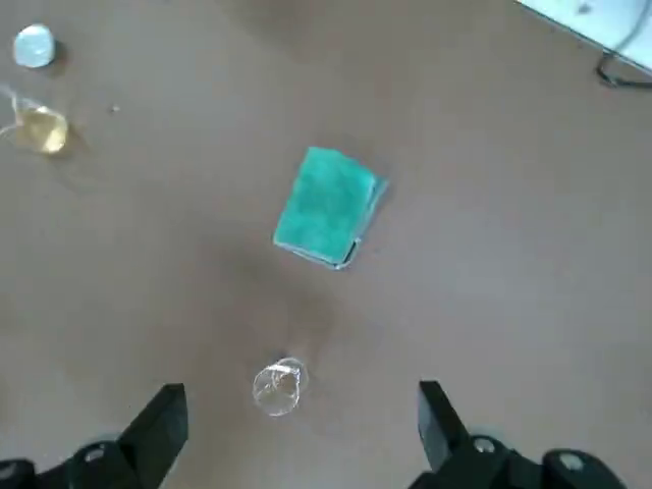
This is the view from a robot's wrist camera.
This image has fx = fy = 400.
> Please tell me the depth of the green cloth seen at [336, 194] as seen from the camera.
Maybe 53.5 cm.
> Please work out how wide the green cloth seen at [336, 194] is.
Approximately 11.4 cm.
